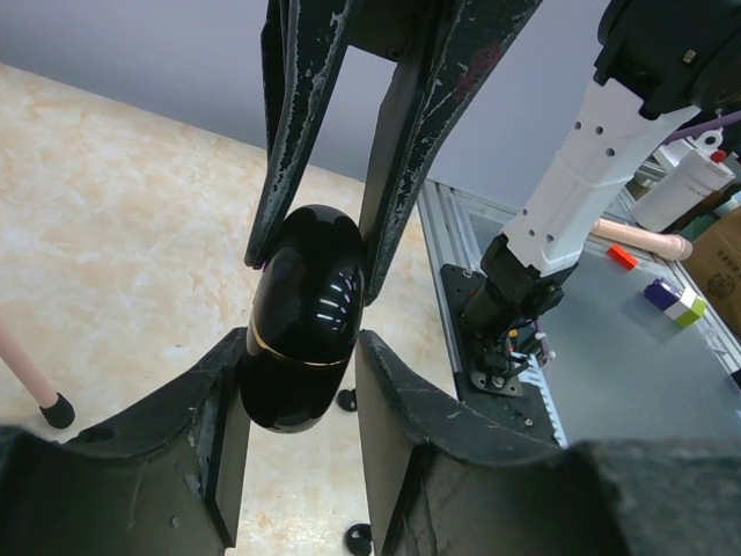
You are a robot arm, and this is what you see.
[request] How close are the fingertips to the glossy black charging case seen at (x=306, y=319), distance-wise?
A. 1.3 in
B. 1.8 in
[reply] B
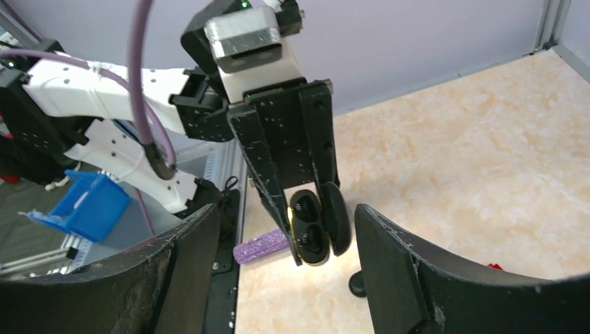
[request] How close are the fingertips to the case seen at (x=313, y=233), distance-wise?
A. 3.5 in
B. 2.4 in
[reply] B
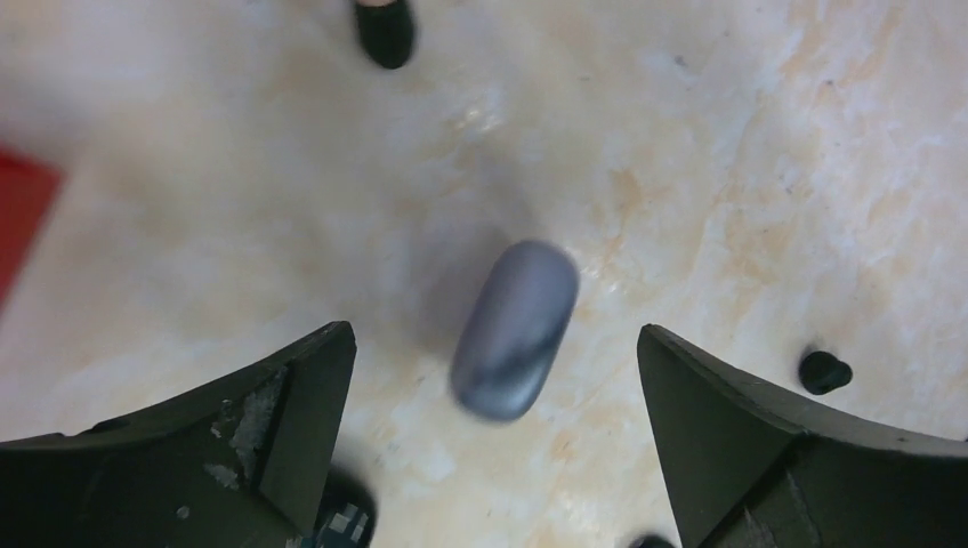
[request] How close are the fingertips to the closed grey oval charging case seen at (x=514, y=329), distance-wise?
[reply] 0.4 in.
